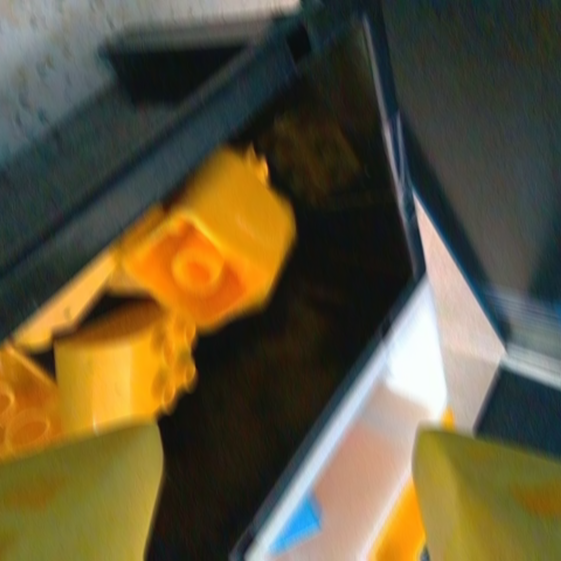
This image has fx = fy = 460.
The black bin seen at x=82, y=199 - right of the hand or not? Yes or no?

No

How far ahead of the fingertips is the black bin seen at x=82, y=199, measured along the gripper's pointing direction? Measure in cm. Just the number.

0.7

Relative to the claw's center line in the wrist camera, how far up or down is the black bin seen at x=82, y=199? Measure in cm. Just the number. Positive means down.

-5.0

